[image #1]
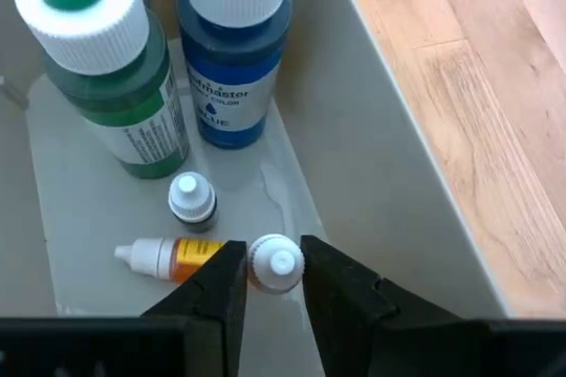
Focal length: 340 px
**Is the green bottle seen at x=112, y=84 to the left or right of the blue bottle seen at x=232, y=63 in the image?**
left

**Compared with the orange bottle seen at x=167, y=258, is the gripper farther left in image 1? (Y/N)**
N

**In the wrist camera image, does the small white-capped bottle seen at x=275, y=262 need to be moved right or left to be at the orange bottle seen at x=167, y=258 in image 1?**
left

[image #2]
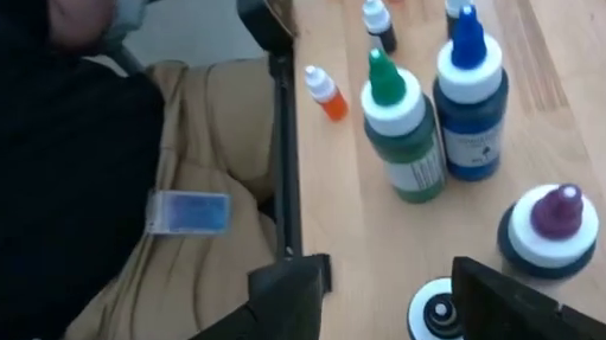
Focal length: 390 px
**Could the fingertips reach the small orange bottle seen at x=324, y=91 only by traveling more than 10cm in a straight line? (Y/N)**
Y

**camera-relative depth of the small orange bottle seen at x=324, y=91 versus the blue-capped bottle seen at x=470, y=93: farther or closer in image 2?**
farther

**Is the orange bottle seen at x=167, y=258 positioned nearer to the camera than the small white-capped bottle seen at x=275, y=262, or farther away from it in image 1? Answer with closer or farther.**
farther

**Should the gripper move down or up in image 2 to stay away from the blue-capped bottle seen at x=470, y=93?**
down

